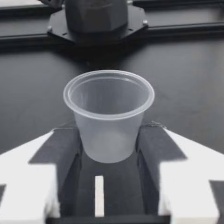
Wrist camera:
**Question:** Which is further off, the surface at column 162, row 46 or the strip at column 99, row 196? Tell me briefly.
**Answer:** Looks like the surface at column 162, row 46.

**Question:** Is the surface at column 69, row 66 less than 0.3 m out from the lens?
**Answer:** No.

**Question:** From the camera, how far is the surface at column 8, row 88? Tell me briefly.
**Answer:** I'd estimate 0.475 m.

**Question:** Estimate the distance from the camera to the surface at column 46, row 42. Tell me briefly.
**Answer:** I'd estimate 0.588 m.

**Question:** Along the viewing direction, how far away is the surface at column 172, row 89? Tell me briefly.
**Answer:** Somewhere near 0.445 m.

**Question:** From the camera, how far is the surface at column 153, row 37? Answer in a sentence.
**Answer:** The camera is 0.579 m from the surface at column 153, row 37.

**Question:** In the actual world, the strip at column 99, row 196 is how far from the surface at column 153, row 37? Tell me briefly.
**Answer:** About 0.369 m, straight-line.

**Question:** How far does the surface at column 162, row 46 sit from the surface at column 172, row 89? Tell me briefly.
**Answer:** roughly 0.139 m

